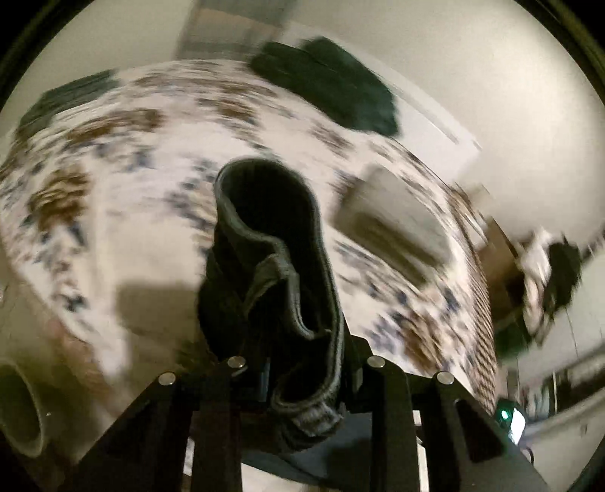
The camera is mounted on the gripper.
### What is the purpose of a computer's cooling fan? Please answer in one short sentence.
A cooling fan moves air to carry heat away from the computer's components.

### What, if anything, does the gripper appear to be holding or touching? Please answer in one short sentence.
The gripper appears to be holding a dark piece of fabric with visible stitched seams.

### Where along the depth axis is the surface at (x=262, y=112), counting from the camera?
Approximately 71.5 centimetres

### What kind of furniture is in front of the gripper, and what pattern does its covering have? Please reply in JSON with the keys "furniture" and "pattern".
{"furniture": "bed", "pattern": "floral"}

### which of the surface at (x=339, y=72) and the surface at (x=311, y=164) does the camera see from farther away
The surface at (x=339, y=72)

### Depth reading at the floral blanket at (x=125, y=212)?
Approximately 29.8 centimetres

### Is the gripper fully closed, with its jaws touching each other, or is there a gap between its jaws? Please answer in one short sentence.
There is a gap between the gripper's jaws.

